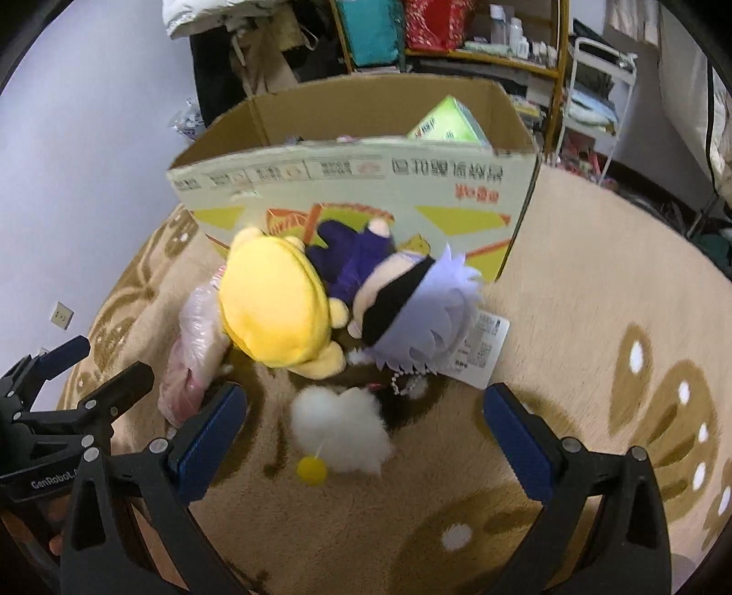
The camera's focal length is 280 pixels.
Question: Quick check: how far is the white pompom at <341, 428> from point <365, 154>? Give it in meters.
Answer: roughly 0.136 meters

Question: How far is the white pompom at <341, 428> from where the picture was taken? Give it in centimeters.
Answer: roughly 13.2 centimeters

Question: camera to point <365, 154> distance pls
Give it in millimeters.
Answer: roughly 124 millimeters

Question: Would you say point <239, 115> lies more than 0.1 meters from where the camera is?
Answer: yes

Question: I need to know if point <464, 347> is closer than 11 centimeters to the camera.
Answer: no

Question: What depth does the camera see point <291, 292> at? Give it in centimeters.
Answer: roughly 16.1 centimeters

